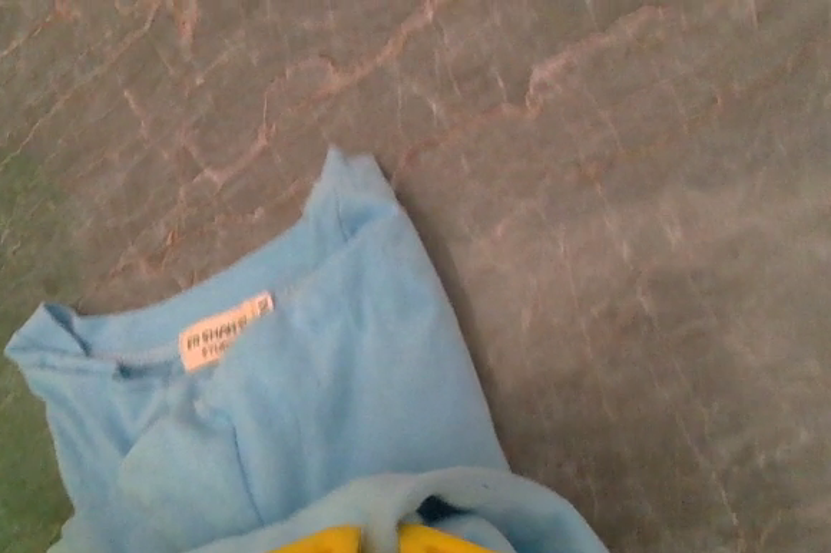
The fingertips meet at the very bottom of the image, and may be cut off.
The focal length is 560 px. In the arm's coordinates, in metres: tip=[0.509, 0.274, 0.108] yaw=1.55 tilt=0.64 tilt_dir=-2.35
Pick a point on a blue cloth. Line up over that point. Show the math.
Blue cloth: at (341, 414)
Going straight down, the gripper lands at: (503, 456)
Gap right in the image ≈ -0.049 m
Gap up in the image ≈ 0.009 m
Image right, in the arm's axes = (cos(yaw), sin(yaw)) = (cos(1.55), sin(1.55)) = (0.021, 1.000)
Image up, in the arm's axes = (-sin(yaw), cos(yaw)) = (-1.000, 0.021)
Move = gap right × image right + gap up × image up = -0.049 × (0.021, 1.000) + 0.009 × (-1.000, 0.021) = (-0.010, -0.049) m
New position = tip + move = (0.509, 0.274) + (-0.010, -0.049) = (0.499, 0.225) m
Length of the move = √((-0.010)² + (-0.049)²) = 0.050 m
Lined up to begin with (within 0.02 m)? 0.050 ≥ 0.02, so no
